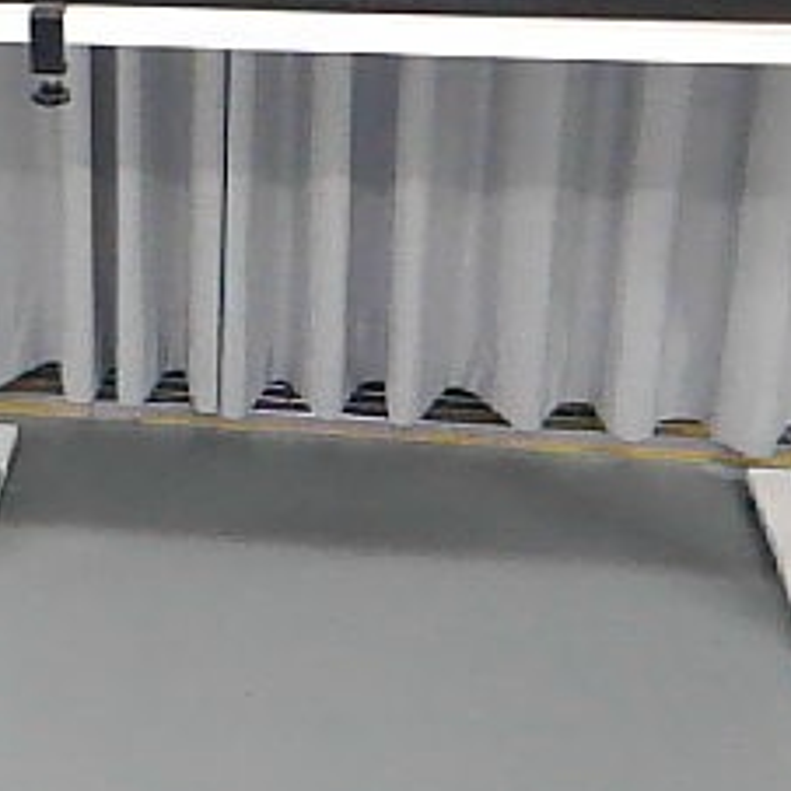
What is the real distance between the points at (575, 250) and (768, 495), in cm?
41.4
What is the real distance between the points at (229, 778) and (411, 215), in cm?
79.2
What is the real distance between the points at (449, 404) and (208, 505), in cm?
38.2
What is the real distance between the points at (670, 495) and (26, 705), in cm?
93.7
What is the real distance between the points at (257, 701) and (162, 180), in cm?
73.2
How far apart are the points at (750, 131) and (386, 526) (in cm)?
68.7
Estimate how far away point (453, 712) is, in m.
1.958
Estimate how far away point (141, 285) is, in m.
2.371
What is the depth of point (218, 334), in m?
2.355
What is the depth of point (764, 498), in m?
2.292
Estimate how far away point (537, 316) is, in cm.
230.4
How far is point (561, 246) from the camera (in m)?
2.275
